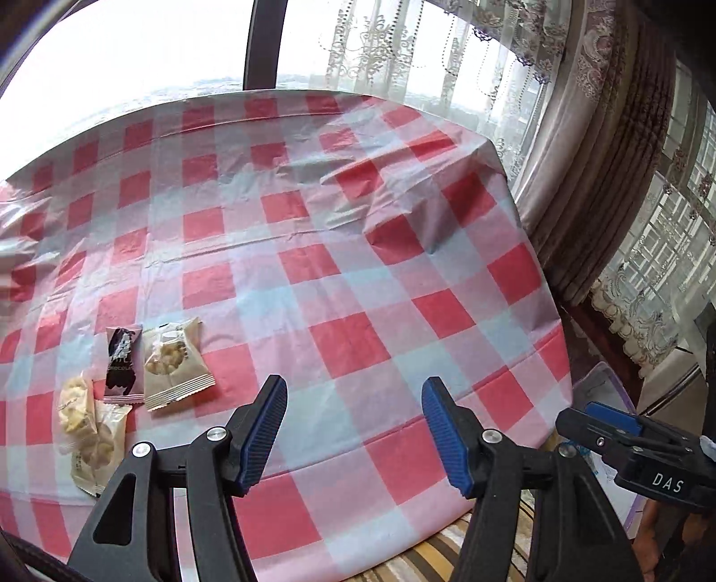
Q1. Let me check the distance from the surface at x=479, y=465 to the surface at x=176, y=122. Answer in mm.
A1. 550

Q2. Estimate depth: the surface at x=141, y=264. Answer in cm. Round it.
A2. 26

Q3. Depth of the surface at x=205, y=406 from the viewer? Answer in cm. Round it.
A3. 18

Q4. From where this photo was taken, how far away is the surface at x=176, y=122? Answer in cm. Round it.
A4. 31

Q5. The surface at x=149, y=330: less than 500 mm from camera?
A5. yep

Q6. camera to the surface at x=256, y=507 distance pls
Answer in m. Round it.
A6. 0.14

